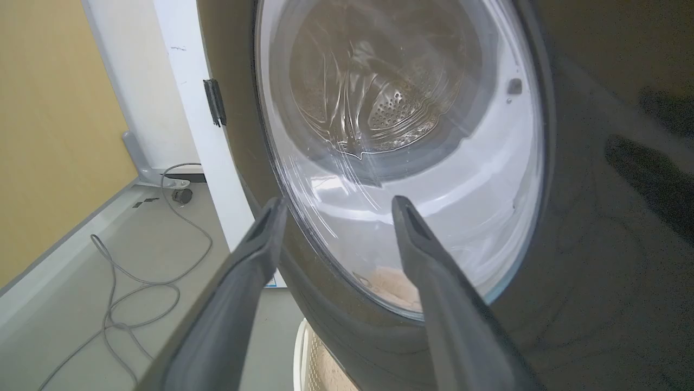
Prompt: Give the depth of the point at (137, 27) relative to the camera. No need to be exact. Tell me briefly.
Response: It's roughly 0.79 m from the lens.

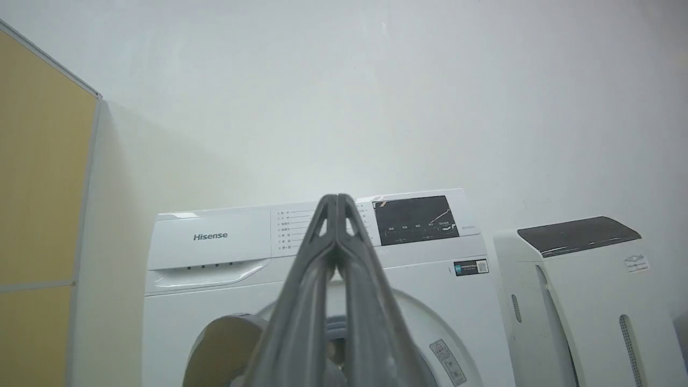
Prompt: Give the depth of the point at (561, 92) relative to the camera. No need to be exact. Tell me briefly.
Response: It's roughly 1.08 m from the lens.

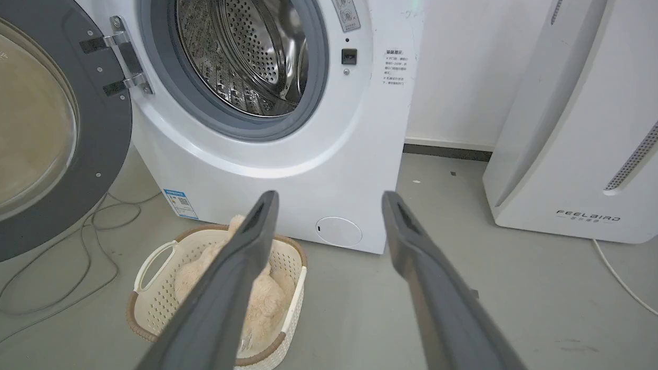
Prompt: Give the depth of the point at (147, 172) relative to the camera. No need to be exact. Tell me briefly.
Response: It's roughly 1.01 m from the lens.

